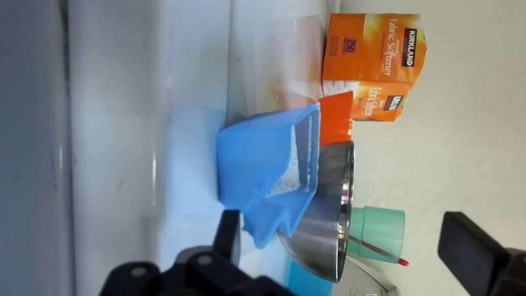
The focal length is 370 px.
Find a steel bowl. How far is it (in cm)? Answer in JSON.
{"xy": [316, 245], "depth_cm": 27.7}
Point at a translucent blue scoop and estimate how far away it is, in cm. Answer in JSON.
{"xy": [266, 146], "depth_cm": 18.5}
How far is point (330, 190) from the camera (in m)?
0.27
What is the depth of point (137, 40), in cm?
13.6
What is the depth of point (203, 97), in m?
0.18
